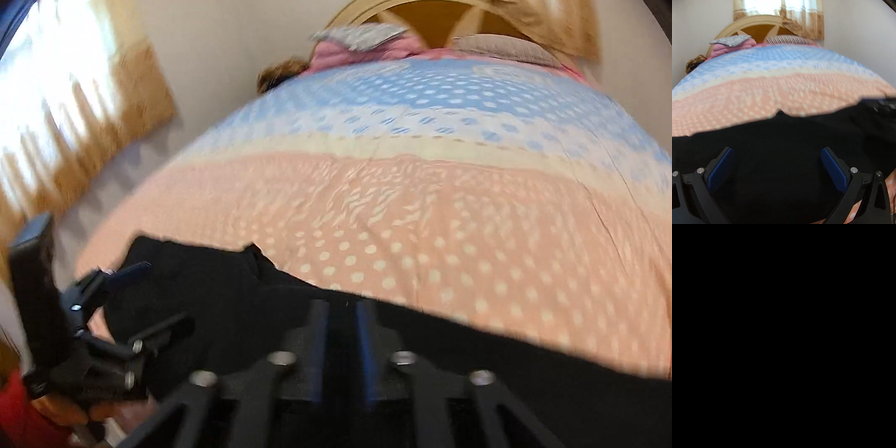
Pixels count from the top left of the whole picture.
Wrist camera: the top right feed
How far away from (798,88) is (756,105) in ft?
0.389

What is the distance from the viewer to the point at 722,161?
7.6 cm

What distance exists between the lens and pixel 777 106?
227 mm

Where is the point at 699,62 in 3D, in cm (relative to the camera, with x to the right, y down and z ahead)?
(-123.0, -75.6, 106.0)

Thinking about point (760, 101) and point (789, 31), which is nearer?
point (760, 101)

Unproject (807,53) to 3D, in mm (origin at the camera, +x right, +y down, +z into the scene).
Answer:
(184, -458, 717)

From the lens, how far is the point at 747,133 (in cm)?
14.9

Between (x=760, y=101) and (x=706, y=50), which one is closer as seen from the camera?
(x=760, y=101)

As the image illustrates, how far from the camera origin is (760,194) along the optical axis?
0.089 m

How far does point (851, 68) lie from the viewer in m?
0.516

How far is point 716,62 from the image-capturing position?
0.698 meters

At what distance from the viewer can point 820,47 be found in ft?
3.820

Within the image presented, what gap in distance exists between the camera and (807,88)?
0.270m

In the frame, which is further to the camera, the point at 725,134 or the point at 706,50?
the point at 706,50

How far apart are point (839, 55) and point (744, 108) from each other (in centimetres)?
100.3

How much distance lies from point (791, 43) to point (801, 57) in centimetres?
92.1

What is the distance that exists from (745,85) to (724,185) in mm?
276
